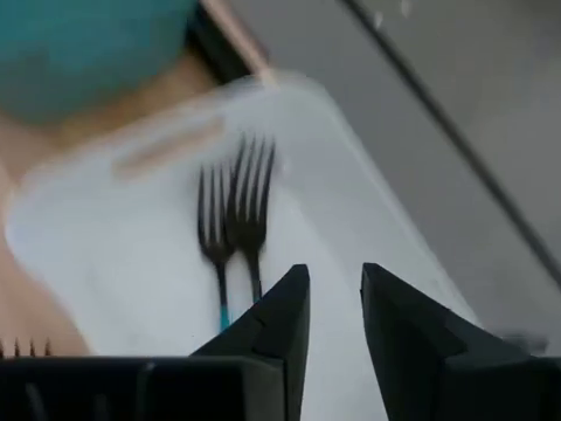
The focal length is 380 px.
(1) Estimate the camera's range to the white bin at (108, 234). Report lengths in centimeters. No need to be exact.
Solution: About 21 centimeters from the camera.
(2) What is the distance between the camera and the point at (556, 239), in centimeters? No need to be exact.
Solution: The point at (556, 239) sits about 141 centimeters away.
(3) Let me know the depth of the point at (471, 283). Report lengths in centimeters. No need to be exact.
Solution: About 126 centimeters from the camera.
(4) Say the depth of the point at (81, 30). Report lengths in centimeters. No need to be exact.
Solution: Close to 16 centimeters.
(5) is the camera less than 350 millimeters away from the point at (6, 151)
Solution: yes
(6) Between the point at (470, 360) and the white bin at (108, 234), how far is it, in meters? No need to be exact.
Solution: approx 0.19 meters
